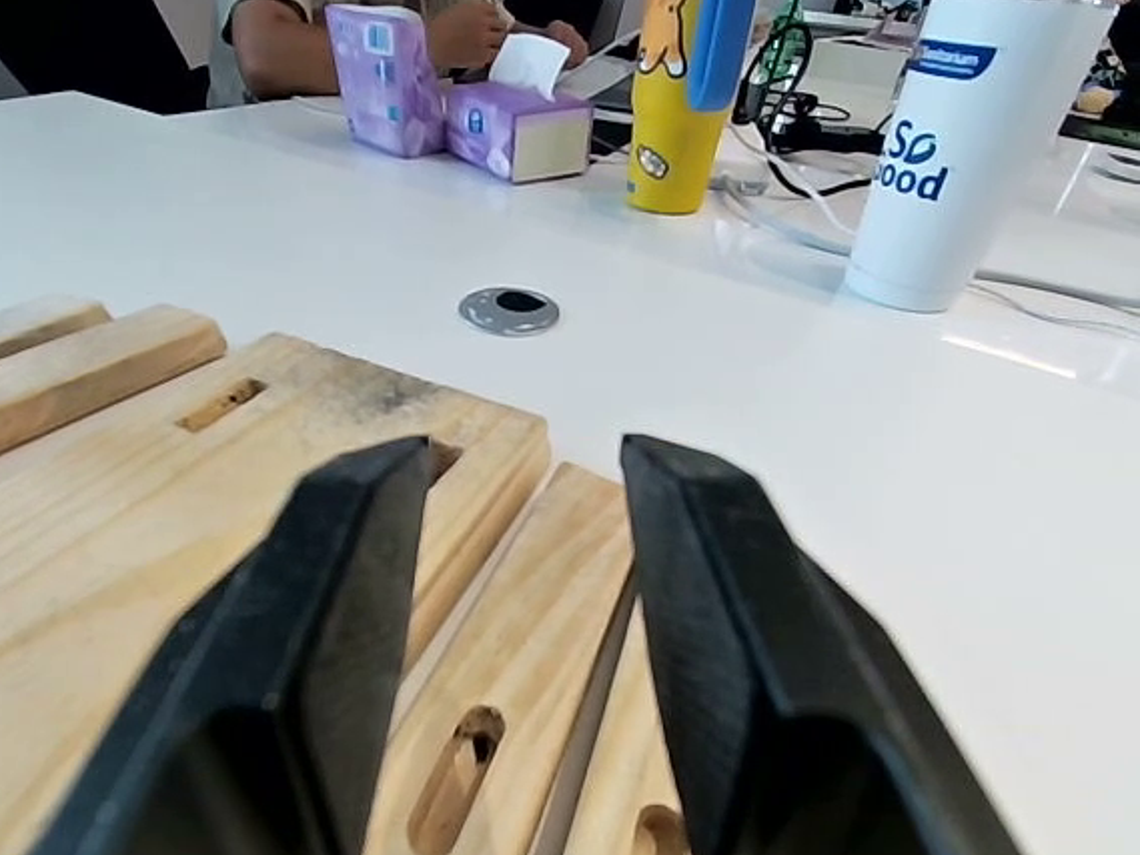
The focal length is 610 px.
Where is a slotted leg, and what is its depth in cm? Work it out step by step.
Position in the image: (499, 707)
Endpoints: (436, 665), (574, 713)
Span in pixels = sqrt((574 - 436)^2 + (713 - 665)^2) = 146 px
True span ≈ 3.5 cm
Depth = focal length * true span / span in pixels = 610 * 3.5 / 146 = 14.6 cm
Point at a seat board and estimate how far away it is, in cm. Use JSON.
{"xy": [161, 507], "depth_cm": 18.0}
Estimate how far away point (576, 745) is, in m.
0.139
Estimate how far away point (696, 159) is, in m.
0.490
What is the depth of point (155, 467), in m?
0.193
